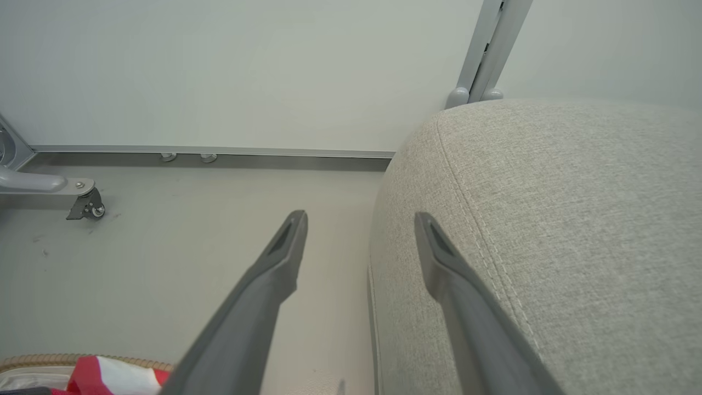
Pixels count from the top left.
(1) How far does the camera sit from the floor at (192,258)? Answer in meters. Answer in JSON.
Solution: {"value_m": 0.499}
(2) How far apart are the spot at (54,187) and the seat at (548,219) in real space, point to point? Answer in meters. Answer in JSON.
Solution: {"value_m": 0.772}
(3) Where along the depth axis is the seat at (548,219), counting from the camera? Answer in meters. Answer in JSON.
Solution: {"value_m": 0.157}
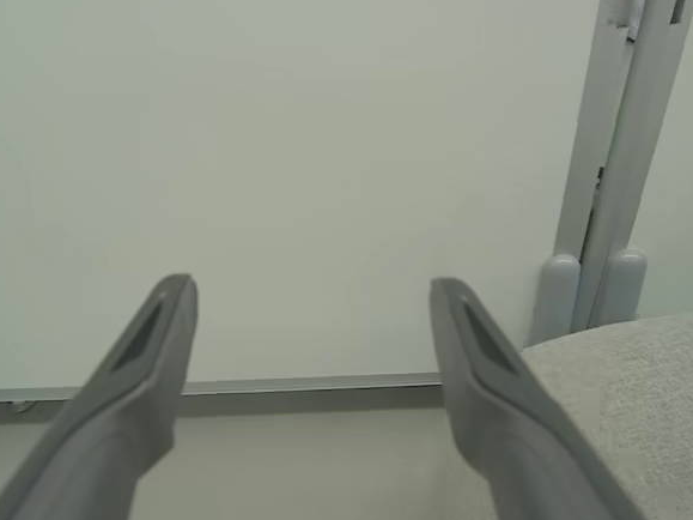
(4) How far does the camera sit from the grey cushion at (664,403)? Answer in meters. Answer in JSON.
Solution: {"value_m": 0.304}
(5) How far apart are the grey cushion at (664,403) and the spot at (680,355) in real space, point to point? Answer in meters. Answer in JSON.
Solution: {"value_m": 0.041}
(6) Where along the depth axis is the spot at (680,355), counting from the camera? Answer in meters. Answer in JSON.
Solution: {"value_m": 0.333}
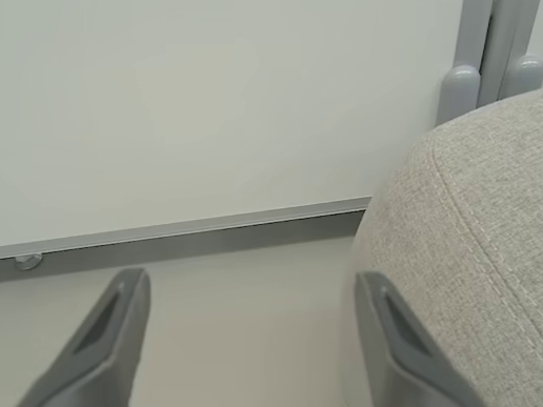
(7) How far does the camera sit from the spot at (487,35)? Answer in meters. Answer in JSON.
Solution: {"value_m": 0.555}
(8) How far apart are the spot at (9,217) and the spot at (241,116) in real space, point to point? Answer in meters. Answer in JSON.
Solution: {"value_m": 0.305}
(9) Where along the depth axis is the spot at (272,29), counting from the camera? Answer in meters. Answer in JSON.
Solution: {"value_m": 0.512}
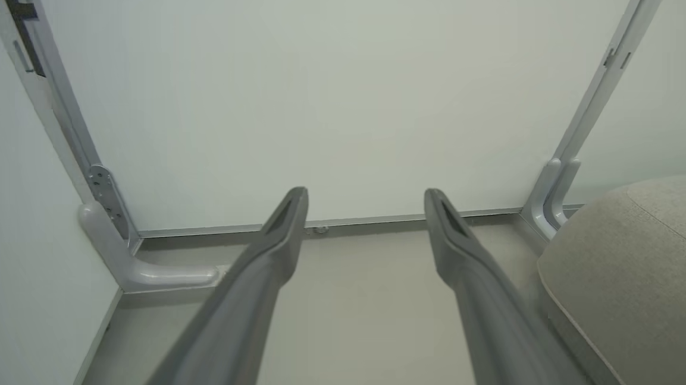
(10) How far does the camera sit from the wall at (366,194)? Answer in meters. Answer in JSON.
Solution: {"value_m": 0.645}
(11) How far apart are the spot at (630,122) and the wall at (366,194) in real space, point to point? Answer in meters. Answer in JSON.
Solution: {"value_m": 0.679}
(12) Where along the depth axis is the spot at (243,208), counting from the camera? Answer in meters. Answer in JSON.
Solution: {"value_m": 0.612}
